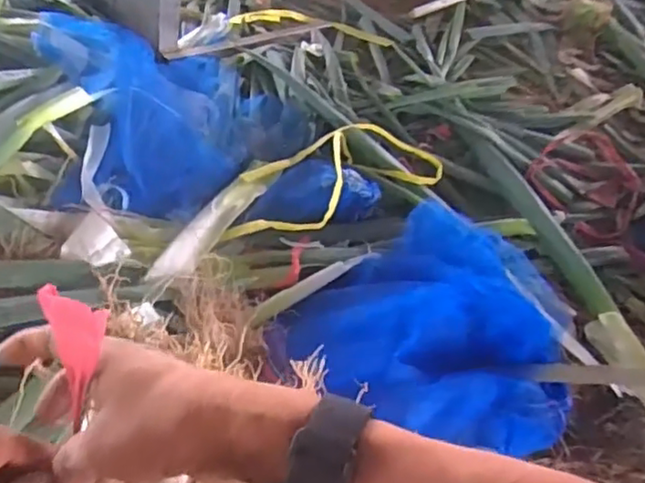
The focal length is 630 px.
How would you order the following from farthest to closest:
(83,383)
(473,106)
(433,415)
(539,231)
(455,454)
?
(473,106)
(539,231)
(433,415)
(83,383)
(455,454)

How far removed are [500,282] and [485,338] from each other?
2.78 inches

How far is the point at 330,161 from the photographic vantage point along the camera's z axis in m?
0.877

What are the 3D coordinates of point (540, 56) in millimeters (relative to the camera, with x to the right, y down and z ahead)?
(395, -337, 1167)

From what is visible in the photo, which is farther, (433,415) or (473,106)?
(473,106)

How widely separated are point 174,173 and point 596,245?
23.84 inches

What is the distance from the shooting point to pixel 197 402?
10.81 inches

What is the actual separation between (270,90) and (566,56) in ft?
1.873

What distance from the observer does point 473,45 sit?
1.173 metres

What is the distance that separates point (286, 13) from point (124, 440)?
3.360ft

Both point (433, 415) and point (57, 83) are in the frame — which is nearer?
point (433, 415)

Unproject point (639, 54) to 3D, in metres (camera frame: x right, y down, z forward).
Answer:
(0.580, -0.343, 1.182)

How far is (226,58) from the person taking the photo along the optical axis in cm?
101.4

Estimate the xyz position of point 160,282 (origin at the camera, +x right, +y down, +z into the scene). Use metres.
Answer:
(-0.188, 0.047, 0.727)

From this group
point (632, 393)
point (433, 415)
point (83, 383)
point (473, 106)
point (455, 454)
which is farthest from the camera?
point (473, 106)

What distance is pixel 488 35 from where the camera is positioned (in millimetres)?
1183

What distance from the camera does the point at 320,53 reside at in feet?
3.538

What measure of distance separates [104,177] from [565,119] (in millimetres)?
744

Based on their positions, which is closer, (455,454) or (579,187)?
(455,454)

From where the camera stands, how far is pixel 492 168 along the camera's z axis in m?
0.961

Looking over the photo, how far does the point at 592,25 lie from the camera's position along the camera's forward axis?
121.4 cm

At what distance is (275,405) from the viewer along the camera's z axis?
0.269 m

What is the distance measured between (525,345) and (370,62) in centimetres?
60.6
